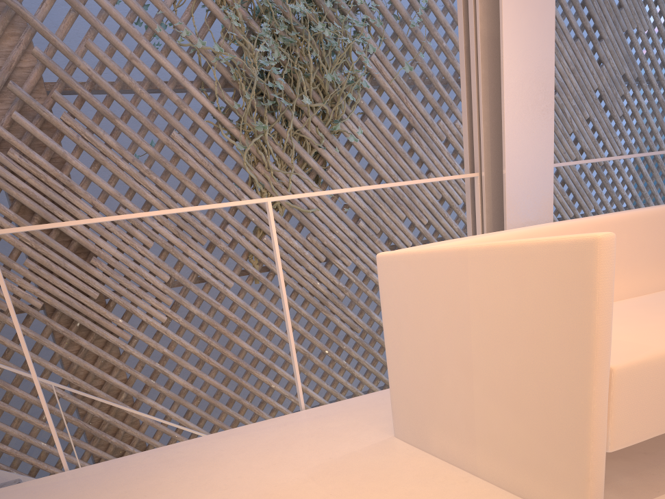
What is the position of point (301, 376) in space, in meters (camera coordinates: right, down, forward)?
(-0.25, 0.95, 4.45)

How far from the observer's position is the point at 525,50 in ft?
5.05

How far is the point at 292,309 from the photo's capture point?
4452 mm

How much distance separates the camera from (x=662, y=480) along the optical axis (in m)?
0.75

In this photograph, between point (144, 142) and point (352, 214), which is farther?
point (352, 214)

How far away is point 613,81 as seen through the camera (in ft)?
13.8

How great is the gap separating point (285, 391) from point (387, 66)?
1.66 meters

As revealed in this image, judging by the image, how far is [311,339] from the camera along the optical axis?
9.80 ft

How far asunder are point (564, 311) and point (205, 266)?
2.23m

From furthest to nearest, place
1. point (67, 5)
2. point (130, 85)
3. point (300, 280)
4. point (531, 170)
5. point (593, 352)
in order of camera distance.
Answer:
point (67, 5)
point (300, 280)
point (130, 85)
point (531, 170)
point (593, 352)

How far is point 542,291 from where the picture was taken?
0.71 meters

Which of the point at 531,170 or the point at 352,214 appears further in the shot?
the point at 352,214

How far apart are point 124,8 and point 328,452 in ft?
12.2

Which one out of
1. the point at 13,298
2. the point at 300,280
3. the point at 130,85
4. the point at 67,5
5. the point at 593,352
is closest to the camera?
the point at 593,352

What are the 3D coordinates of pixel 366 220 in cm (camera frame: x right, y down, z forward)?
(17, -13, 320)

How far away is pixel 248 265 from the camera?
9.32ft

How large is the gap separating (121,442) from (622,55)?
383cm

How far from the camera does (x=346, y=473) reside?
0.92 metres

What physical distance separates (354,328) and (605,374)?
2.51 metres

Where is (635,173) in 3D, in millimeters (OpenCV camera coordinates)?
(2060, -470, 4320)

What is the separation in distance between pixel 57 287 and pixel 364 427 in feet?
5.98

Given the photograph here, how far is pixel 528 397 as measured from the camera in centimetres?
73

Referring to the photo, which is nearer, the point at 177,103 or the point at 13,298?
the point at 13,298
